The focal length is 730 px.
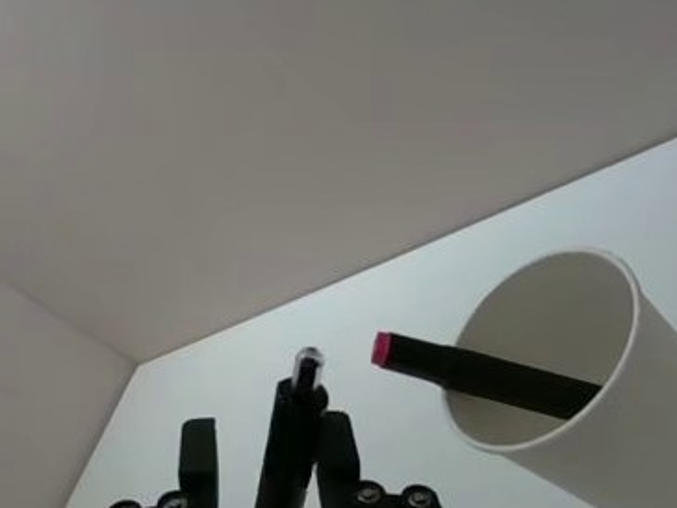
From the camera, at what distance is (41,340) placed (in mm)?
898

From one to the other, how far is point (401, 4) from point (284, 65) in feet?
0.322

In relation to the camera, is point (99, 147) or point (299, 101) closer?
point (299, 101)

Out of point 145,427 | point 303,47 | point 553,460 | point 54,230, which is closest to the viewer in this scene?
point 553,460

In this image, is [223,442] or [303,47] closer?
[303,47]

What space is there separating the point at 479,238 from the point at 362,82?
0.501 ft

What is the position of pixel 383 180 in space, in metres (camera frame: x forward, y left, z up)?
(0.574, -0.033, 0.057)

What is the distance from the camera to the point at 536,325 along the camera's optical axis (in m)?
0.327

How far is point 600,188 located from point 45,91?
43.3 centimetres

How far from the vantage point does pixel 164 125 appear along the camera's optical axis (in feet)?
1.913

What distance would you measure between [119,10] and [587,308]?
0.369m

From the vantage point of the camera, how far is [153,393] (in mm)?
868

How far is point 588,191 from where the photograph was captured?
0.504 meters

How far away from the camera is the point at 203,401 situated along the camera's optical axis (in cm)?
75.2

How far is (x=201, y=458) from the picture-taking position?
159 millimetres

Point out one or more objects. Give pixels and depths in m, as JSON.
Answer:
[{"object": "red-capped marker", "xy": [479, 369], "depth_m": 0.306}]

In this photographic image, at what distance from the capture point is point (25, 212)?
74.4 centimetres

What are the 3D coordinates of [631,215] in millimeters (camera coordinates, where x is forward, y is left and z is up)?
(463, -175, 24)
